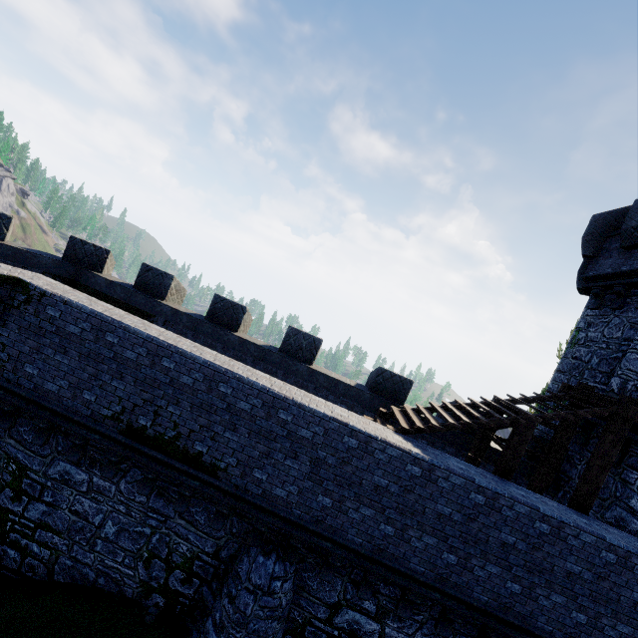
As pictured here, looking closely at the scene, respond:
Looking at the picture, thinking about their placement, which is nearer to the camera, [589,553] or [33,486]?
[589,553]

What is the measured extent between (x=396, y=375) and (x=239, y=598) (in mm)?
7503

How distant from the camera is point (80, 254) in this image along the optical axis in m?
11.8

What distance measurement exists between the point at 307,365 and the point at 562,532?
25.7 feet

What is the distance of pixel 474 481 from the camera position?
707cm

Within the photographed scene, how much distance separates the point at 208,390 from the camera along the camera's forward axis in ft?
24.3

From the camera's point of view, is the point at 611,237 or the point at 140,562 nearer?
the point at 140,562

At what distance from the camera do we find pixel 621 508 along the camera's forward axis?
8.70 meters

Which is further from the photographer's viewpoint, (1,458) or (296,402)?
(1,458)

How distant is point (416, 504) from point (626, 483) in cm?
656

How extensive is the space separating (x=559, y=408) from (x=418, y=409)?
6.74 m

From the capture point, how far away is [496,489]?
706cm

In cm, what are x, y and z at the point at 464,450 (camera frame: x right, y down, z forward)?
(499, 451, 1098)

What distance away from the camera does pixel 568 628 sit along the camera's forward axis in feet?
23.0

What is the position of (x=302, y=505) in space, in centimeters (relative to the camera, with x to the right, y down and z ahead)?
(-38, 430, 734)

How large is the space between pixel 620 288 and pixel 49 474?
61.1 ft

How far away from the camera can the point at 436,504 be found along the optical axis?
7137mm

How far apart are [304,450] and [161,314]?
7557 millimetres

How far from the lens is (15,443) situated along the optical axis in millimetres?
8281

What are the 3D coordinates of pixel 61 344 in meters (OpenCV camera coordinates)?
(-6.16, 0.61, 7.62)

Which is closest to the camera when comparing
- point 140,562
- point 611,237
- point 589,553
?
point 589,553

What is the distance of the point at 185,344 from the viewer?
7902 millimetres

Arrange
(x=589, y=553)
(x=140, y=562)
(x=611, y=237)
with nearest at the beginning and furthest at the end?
(x=589, y=553), (x=140, y=562), (x=611, y=237)
